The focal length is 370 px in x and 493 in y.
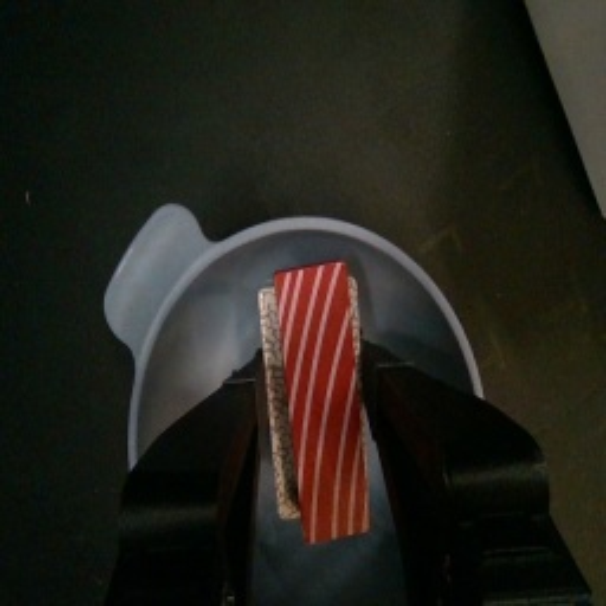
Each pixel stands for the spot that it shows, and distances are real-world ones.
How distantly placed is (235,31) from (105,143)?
6.8 centimetres

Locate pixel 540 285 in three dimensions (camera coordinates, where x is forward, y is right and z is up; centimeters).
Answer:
(16.3, 10.5, 0.7)

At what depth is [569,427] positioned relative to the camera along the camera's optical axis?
17.0cm

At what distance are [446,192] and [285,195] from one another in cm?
7.0

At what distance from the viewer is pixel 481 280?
16.4 centimetres

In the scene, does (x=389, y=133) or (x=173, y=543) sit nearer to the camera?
(x=173, y=543)

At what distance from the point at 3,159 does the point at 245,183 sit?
10.9 cm

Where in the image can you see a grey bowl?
(178, 320)

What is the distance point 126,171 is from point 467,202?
150mm

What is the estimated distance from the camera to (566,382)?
6.59 inches

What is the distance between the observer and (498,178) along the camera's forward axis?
0.521ft

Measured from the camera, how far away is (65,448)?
0.179 m

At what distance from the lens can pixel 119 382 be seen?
17.4cm

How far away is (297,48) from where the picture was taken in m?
0.156

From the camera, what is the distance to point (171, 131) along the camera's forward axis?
0.527 feet

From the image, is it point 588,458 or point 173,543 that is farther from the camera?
point 588,458

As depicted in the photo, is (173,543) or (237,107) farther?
(237,107)

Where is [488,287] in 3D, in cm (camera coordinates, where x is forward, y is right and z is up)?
(16.4, 8.2, 0.6)
